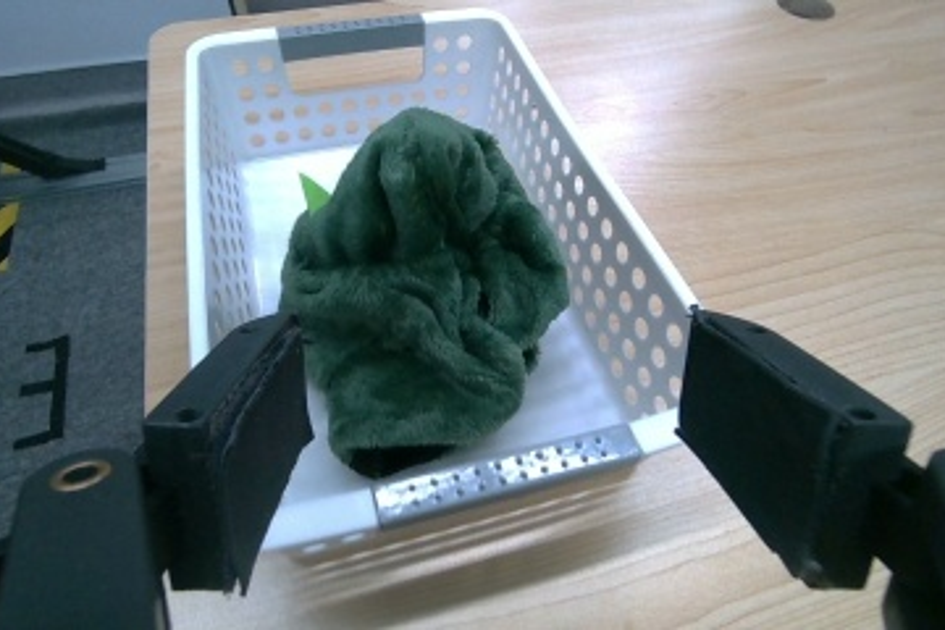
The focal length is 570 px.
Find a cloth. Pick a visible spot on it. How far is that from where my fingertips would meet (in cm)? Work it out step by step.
Where the fingertips would meet: pixel (484, 353), depth ≈ 11.4 cm
Cloth: pixel (418, 300), depth ≈ 21.1 cm
Ahead = object depth − fingertip depth = 21.1 − 11.4 = 9.7 cm
Right of the fingertips ≈ -1.6 cm
Down from the fingertips ≈ -1.3 cm
Distance = √(ahead² + right² + down²) = √(9.7² + (-1.6)² + (-1.3)²) = 9.9 cm
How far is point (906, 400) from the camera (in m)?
0.269
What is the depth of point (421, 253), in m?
0.210
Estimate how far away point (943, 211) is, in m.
0.347
